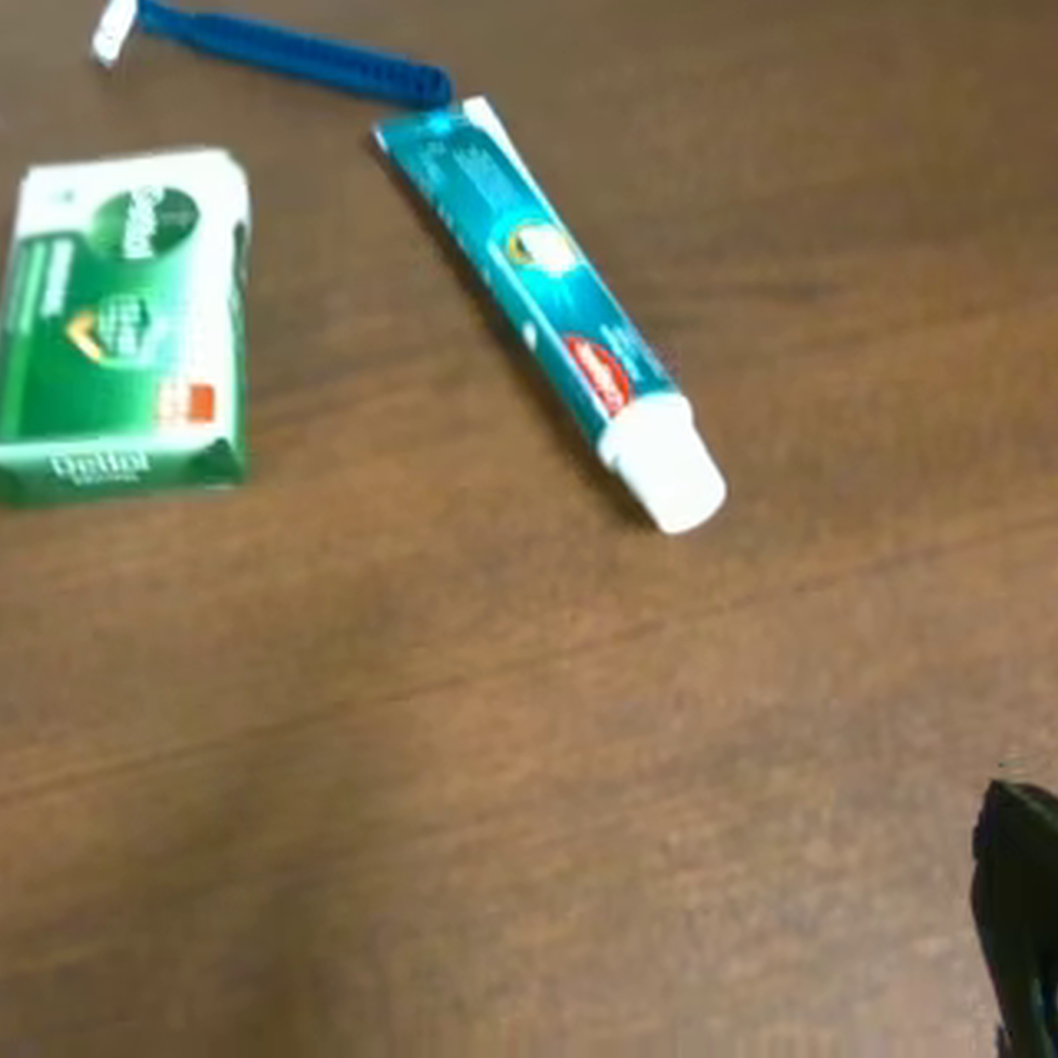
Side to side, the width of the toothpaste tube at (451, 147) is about 24 mm.
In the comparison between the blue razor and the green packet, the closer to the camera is the green packet.
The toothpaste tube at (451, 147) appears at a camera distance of 293 mm.
